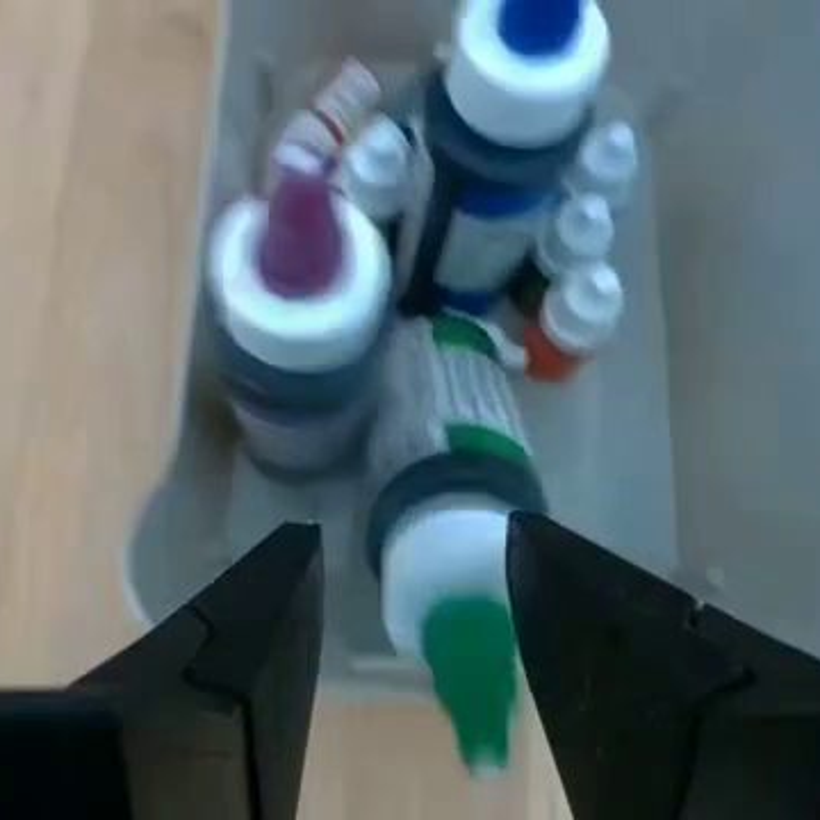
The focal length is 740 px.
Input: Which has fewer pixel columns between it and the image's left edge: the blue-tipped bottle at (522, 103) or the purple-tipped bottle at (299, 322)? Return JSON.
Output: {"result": "the purple-tipped bottle"}
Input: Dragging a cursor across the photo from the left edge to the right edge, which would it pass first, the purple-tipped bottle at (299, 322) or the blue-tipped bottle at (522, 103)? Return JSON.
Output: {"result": "the purple-tipped bottle"}
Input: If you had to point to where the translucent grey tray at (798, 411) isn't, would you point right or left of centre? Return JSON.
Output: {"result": "left"}
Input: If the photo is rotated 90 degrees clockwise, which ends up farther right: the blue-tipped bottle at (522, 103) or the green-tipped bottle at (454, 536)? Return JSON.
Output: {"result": "the blue-tipped bottle"}
